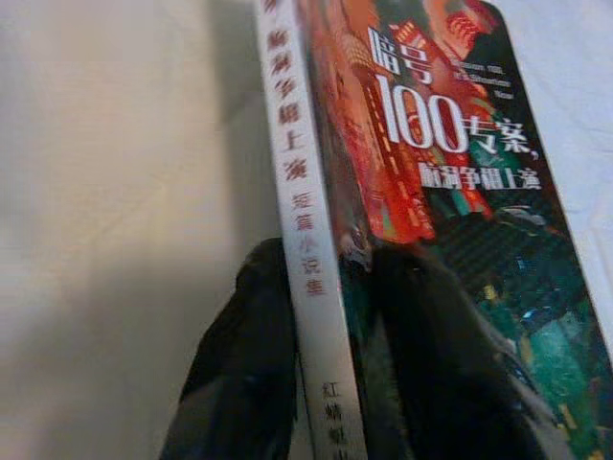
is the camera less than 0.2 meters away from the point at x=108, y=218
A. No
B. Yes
B
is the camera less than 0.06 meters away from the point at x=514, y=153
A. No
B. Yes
A
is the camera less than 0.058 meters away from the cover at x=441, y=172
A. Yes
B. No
B
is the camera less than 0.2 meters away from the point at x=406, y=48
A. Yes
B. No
A
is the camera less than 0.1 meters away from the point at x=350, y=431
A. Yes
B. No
A
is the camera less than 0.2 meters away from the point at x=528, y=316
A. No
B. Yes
B
